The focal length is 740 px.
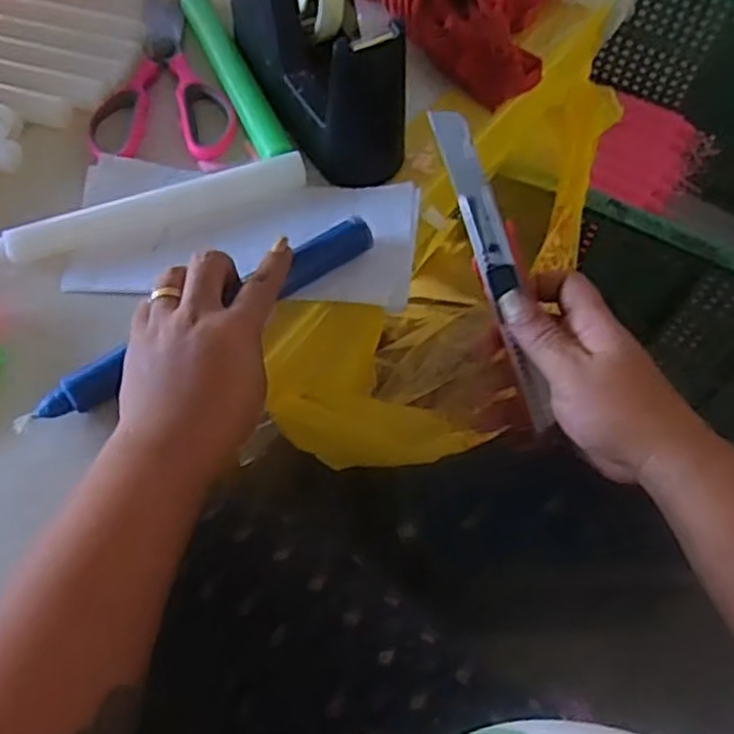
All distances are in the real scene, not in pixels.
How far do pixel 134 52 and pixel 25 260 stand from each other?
0.20 meters

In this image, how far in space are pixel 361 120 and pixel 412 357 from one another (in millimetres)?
207

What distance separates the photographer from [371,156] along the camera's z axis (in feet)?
1.59

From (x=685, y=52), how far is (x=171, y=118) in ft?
2.19

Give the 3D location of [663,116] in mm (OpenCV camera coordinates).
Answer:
(352, -299, 909)

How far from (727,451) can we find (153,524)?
0.900 feet

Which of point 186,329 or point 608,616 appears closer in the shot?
point 186,329

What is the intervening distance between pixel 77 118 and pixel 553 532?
2.507 ft

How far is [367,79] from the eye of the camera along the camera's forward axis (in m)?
0.43

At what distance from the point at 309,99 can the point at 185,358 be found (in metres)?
0.21

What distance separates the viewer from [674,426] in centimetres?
37.0

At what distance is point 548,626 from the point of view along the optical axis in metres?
0.97

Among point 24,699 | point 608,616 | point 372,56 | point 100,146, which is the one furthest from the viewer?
point 608,616

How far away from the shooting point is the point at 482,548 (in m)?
0.99

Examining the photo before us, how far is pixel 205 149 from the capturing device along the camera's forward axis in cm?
51.2

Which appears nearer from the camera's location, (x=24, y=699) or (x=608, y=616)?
(x=24, y=699)

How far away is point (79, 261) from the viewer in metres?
0.46

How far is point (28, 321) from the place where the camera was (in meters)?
0.45

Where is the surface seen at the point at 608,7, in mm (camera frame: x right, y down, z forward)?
(191, -287, 605)

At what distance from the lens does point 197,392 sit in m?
0.35

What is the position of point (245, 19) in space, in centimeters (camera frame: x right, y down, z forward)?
(-8.7, -24.7, 51.9)

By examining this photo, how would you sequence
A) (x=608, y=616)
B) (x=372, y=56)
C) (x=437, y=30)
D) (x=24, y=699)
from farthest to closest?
1. (x=608, y=616)
2. (x=437, y=30)
3. (x=372, y=56)
4. (x=24, y=699)

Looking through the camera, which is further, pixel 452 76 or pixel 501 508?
pixel 501 508
